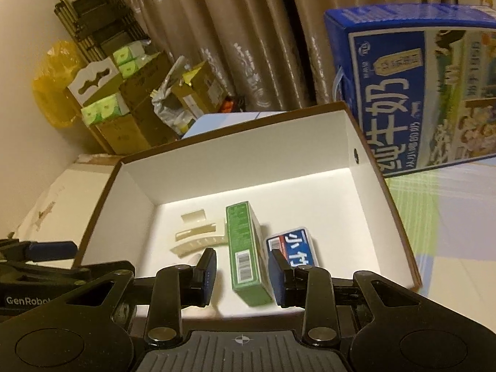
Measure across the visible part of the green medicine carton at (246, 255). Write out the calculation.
Physical size ≈ 12.4 cm
Edges: (240, 202), (253, 306)
Size in the image = √((253 − 240)² + (306 − 202)²) = 105 px
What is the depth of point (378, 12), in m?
0.228
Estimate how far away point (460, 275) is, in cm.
22.8
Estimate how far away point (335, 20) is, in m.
0.237
